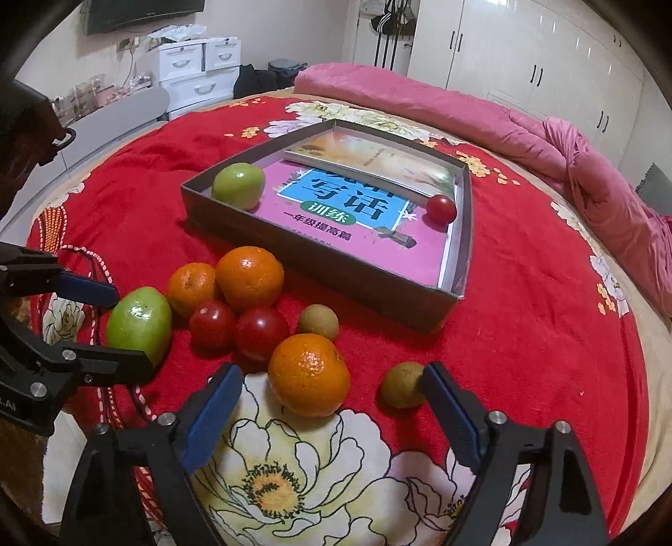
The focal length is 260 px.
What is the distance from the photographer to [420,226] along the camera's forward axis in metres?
0.22

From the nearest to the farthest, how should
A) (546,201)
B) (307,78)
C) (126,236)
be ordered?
(126,236), (546,201), (307,78)

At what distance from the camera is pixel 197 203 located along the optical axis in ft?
0.56

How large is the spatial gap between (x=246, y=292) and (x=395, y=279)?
0.269ft

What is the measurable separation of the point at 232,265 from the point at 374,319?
92 mm

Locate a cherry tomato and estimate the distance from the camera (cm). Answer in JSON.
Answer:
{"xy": [441, 208], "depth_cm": 21.9}

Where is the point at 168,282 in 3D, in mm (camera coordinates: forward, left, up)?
(142, 106, 8)

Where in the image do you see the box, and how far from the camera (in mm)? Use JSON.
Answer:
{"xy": [318, 261], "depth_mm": 154}

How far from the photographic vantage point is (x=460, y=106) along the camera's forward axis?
1.757ft

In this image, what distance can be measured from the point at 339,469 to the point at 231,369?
0.07 meters

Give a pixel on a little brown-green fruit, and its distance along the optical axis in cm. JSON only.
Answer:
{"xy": [400, 384], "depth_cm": 11.8}

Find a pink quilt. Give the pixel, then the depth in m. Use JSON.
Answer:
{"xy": [441, 113], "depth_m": 0.533}

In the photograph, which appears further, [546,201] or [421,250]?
[546,201]

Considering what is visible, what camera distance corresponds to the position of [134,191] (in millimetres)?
218

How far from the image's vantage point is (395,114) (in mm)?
589

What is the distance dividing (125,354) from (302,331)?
0.312 feet

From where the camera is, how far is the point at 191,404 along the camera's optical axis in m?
0.07

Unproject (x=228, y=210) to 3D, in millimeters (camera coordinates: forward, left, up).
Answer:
(159, 72, 57)

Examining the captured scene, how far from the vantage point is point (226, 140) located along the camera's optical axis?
0.30 metres

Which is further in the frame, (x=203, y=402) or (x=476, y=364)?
(x=476, y=364)

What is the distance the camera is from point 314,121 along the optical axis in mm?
394

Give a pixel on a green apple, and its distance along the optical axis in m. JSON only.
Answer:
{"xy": [238, 185], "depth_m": 0.176}
